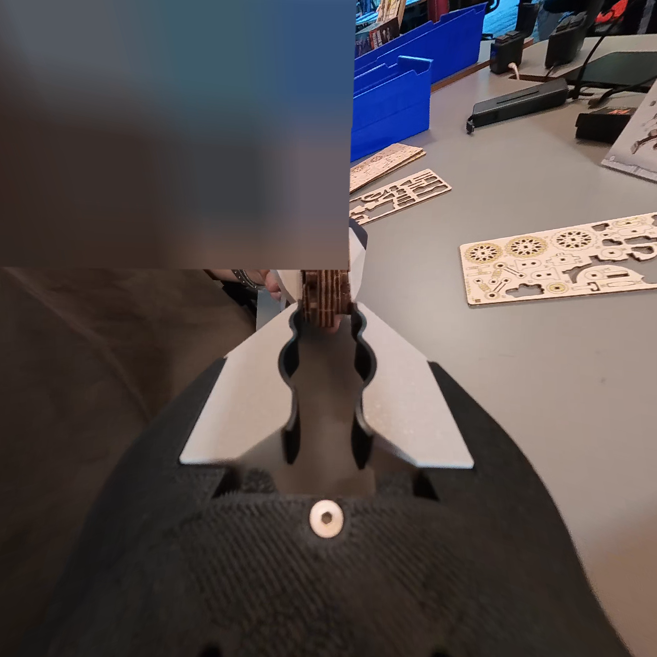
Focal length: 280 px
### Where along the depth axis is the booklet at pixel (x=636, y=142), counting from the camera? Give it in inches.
~10.9 in

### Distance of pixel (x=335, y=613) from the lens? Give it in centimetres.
~4.0 cm

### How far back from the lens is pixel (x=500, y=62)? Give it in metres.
~0.606 m

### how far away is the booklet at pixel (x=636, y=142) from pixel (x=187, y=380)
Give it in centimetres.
~49.0 cm

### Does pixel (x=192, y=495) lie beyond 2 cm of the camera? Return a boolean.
True

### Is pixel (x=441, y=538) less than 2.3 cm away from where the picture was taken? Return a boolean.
False

